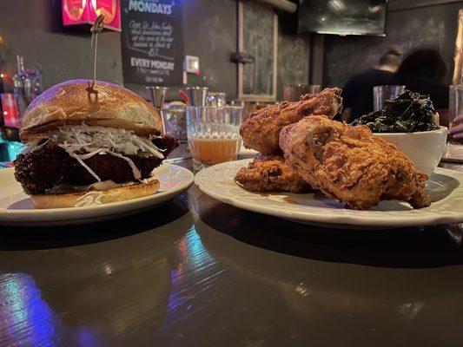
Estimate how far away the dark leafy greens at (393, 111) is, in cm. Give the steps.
Endpoints: (355, 120), (437, 113)
Actual size ≈ 7.4 cm
Apparent size = √((437 - 355)² + (120 - 113)²) = 82 px
Focal length ≈ 350 px
Depth = focal length × actual size / apparent size = 350 × 7.4 / 82 = 31.6 cm
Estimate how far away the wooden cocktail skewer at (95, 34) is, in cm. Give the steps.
Endpoints: (98, 15), (90, 94)
Actual size ≈ 6.8 cm
Apparent size = √((98 - 90)² + (94 - 15)²) = 79 px
Depth = focal length × actual size / apparent size = 350 × 6.8 / 79 = 30.1 cm
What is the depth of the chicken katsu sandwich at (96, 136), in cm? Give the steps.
Endpoints: (22, 142), (178, 142)
Actual size ≈ 12.7 cm
Apparent size = 178 - 22 = 156 px
Depth = focal length × actual size / apparent size = 350 × 12.7 / 156 = 28.5 cm
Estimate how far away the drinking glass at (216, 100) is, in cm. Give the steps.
Endpoints: (206, 99), (225, 99)
Actual size ≈ 4.7 cm
Apparent size = 225 - 206 = 19 px
Depth = focal length × actual size / apparent size = 350 × 4.7 / 19 = 86.6 cm
